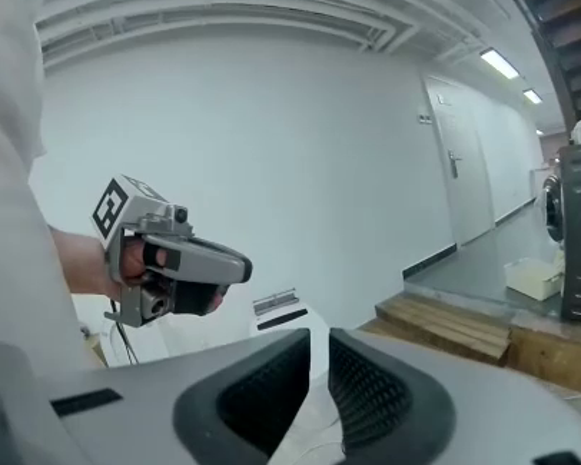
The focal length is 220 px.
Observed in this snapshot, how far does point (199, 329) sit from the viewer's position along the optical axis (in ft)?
4.220

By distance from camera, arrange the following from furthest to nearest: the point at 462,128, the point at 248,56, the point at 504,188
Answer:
the point at 504,188 > the point at 462,128 > the point at 248,56

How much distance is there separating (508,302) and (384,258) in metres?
0.986

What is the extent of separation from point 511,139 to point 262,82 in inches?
180.80

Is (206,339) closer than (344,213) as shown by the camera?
Yes

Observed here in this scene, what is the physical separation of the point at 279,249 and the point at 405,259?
1167 mm

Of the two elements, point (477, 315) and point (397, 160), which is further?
point (397, 160)

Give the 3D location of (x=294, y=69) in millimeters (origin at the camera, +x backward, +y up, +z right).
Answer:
(-1451, 1280, -3)

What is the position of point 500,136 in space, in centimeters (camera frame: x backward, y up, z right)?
(-246.2, 164.5, 351.7)

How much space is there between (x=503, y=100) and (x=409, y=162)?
366.3cm

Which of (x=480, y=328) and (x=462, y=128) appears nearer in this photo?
(x=480, y=328)

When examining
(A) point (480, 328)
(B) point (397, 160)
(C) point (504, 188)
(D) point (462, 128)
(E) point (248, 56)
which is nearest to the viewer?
(A) point (480, 328)

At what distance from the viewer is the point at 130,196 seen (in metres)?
0.194

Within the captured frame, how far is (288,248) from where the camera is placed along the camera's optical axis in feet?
4.777

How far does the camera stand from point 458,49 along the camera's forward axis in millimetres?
1587

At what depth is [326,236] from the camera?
1.537 meters

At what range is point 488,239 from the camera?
2012mm

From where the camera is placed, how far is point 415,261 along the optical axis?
1.818 metres

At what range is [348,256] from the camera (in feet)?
5.216

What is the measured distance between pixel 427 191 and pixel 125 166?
2478 millimetres

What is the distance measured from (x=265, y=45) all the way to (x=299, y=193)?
124.1cm

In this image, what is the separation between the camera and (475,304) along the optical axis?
43.24 inches

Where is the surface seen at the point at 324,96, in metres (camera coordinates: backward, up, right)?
(-1.524, 1.083, 0.246)
